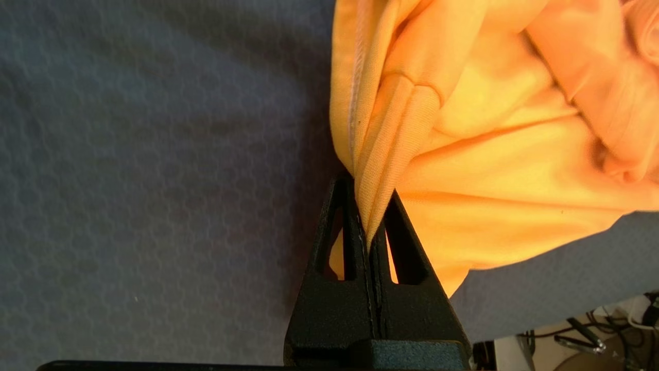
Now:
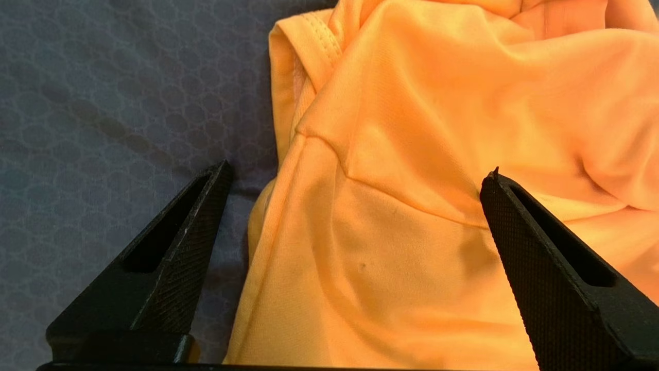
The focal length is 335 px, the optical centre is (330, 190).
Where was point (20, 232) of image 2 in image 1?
[144, 127]
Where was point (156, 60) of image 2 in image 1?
out of view
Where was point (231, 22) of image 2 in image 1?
out of view
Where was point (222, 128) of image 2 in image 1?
[286, 40]
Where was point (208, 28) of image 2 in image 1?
out of view
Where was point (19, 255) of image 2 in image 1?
[145, 146]
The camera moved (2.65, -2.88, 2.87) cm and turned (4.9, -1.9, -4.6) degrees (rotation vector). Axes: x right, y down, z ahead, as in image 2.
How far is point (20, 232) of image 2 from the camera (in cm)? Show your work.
Same point in image 1: (144, 127)
Lens distortion: small
With the camera's turn undone = (144, 127) rotated by (-4.9, 1.9, 4.6) degrees = (165, 143)
Disparity in x = 165 - 20 = 145 px
Pixels from centre = 165 - 330 = -165 px
Depth = (focal length · move right - pixels from centre · move ahead) / disparity = (335 · 2.65 - (-165) · 2.87) / 145 = (887.75 - (-473.55)) / 145 = 1361.3 / 145 = 9.4 cm
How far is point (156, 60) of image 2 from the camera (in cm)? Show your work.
Same point in image 1: out of view, so can't triangulate
Depth by eye ≈ 10.1 cm
